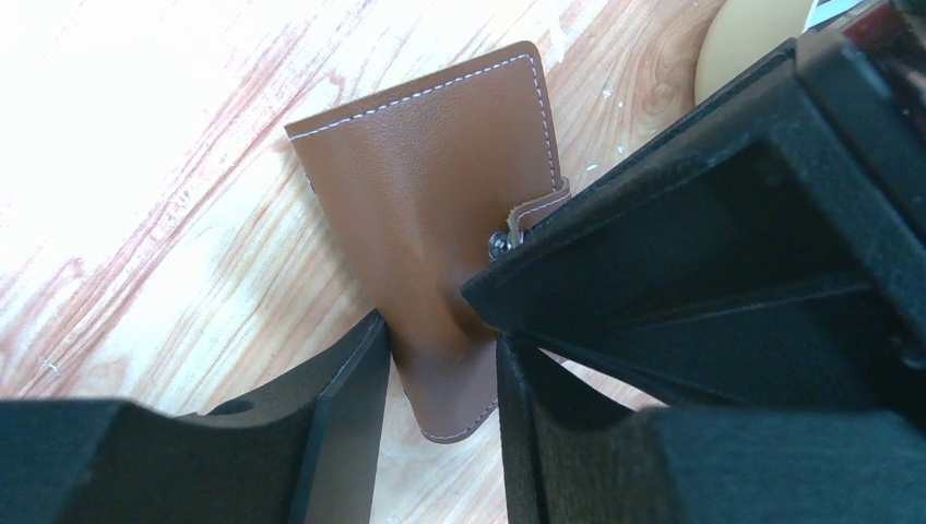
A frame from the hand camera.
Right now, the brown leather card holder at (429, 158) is 5.6 cm from the gripper tips.
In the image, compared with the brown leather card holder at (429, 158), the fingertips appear lower.
